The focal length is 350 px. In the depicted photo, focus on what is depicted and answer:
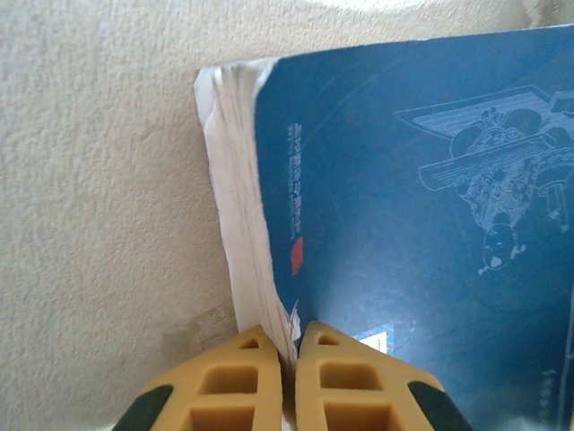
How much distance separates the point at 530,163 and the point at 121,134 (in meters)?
0.114

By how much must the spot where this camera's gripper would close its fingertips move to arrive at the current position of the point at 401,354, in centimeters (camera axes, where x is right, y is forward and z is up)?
(3.4, 1.3, -0.8)

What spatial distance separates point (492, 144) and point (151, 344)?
0.105 m

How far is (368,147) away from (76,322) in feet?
0.240

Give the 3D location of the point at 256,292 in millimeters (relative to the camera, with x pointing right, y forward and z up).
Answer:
(-6, 77, -17)

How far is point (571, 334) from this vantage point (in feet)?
0.439

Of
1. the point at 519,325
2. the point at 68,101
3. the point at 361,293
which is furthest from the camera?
the point at 519,325

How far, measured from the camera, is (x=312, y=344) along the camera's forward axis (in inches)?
3.09

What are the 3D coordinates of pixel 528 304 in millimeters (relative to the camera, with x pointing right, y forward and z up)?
(89, 127, -32)

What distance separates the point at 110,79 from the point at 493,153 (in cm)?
10.0

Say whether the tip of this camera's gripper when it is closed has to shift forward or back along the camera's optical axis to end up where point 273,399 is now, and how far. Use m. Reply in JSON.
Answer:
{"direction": "back", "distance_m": 0.034}

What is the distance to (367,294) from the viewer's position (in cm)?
9.4

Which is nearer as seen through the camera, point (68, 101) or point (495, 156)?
point (68, 101)

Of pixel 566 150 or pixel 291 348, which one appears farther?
pixel 566 150

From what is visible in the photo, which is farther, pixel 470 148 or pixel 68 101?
pixel 470 148

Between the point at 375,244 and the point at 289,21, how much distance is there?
0.056 meters

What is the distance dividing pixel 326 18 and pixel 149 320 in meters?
0.078

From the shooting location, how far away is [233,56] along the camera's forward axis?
0.232ft

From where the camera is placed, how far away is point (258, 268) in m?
0.073

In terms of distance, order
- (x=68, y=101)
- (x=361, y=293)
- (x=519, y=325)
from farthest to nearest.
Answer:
(x=519, y=325) → (x=361, y=293) → (x=68, y=101)

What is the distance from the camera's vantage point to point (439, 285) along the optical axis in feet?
0.353

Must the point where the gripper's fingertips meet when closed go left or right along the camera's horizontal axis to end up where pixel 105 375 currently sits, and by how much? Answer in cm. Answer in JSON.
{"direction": "left", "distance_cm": 4.2}

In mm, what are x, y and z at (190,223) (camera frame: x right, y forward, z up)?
(-20, 76, -2)

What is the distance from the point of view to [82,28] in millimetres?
57

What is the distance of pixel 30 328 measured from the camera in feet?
0.218

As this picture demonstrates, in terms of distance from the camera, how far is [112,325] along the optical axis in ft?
0.246

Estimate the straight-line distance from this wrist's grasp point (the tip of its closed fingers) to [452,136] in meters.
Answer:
0.070
